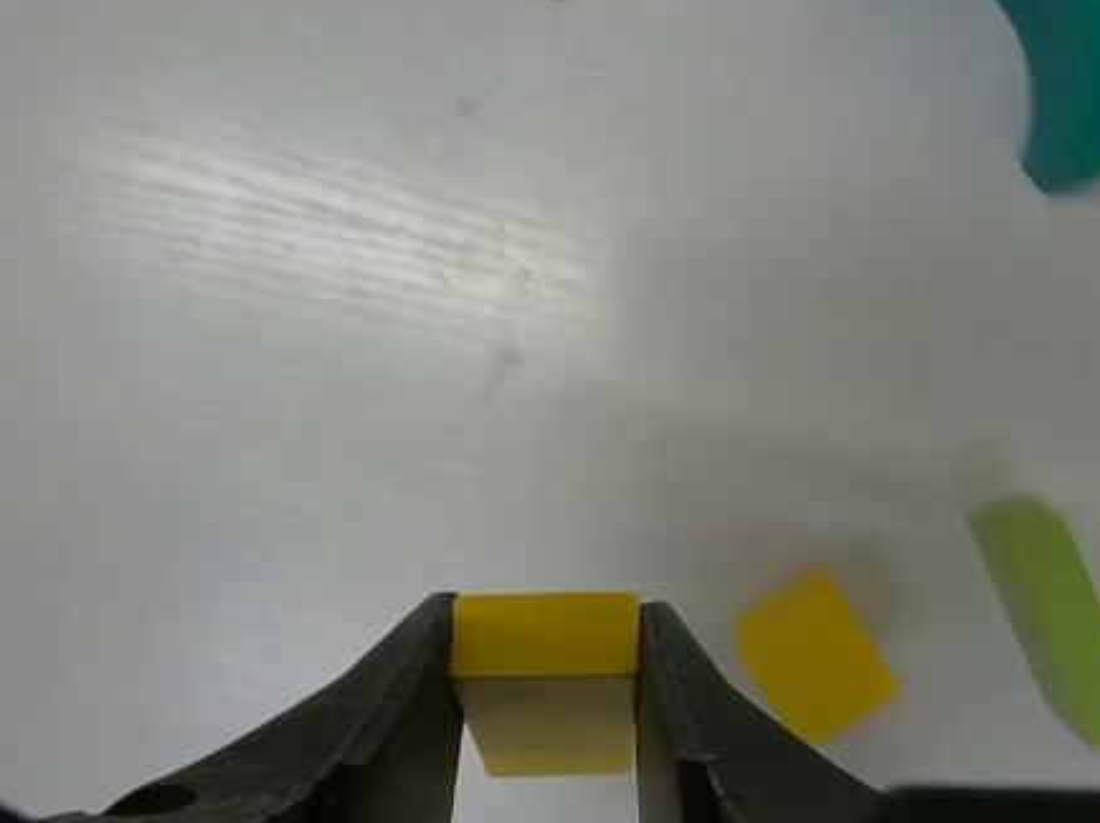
If a push sent the lime-green block at (x=1030, y=550) sliding toward the smaller yellow block at (x=809, y=654), which direction would it head from the camera's viewpoint, right or left? left
Suppose the picture is spun 180°: on which side of the smaller yellow block at (x=809, y=654) does the lime-green block at (x=1030, y=550) land, left or right? left
